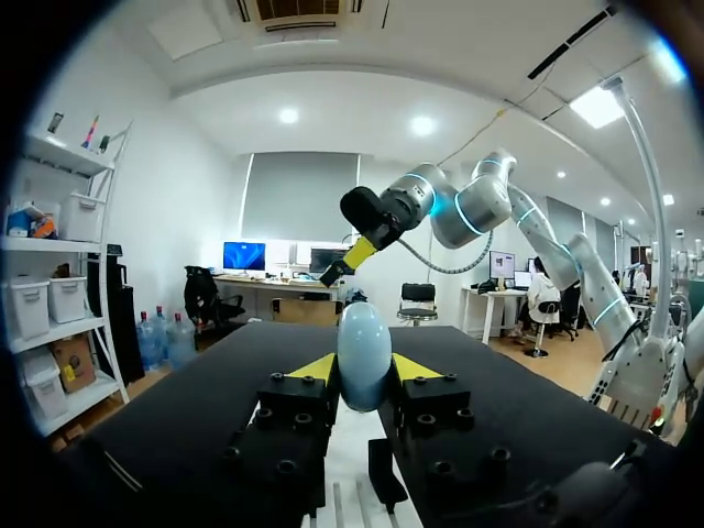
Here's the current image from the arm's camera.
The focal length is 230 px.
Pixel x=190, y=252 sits 2.07 m from the camera.
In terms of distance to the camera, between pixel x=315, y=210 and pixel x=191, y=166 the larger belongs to pixel x=315, y=210.
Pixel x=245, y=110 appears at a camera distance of 1.73 m.
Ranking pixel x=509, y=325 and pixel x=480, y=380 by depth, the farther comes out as pixel x=509, y=325.
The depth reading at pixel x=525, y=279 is 2.59 m.
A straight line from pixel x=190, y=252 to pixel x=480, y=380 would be 2.77 m long.
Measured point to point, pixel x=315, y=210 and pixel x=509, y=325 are 3.18 m apart.
